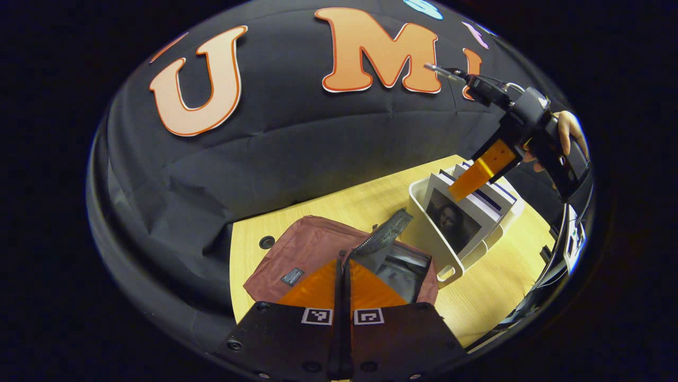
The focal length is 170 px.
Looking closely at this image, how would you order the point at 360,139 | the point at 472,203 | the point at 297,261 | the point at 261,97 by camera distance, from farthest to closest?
the point at 360,139 → the point at 297,261 → the point at 261,97 → the point at 472,203

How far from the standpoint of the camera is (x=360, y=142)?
0.48 m

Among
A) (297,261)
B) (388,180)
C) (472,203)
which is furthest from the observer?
(388,180)

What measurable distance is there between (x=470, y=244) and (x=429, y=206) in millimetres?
142

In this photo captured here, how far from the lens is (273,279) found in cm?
32.1

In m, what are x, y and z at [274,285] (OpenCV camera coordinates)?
(-0.140, 0.230, 0.312)

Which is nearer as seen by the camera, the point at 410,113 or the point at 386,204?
the point at 410,113

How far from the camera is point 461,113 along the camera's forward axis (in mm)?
502

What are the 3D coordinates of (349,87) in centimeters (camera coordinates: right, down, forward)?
(3.2, -29.4, 33.1)

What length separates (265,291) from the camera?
11.44 inches

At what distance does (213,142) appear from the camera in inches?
12.46

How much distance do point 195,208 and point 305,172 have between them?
410mm

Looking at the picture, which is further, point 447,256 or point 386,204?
point 386,204

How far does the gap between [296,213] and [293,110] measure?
1.236 ft

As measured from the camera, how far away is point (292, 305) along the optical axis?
73 mm

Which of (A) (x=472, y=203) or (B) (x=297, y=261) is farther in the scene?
(B) (x=297, y=261)

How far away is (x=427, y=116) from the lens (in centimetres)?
47.5

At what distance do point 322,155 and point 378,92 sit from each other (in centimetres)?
26.0

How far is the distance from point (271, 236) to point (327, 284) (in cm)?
46.0

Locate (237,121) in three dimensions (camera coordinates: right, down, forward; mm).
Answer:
(-229, -190, 307)

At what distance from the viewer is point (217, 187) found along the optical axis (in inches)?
16.45

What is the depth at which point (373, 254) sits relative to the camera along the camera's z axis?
0.547ft

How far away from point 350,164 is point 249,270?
49.2 cm
